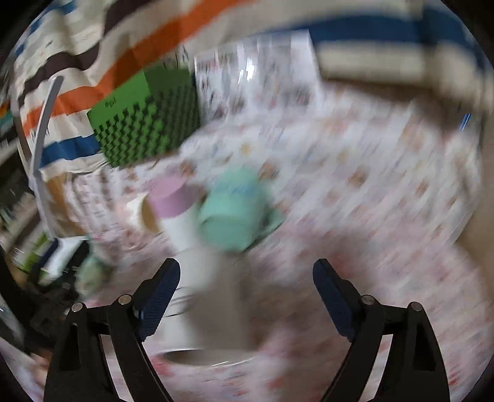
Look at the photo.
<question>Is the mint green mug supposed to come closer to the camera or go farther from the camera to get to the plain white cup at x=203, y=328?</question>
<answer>Closer</answer>
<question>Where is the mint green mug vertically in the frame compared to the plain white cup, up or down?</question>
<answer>Up</answer>
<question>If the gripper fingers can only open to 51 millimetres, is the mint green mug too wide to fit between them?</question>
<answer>Yes</answer>
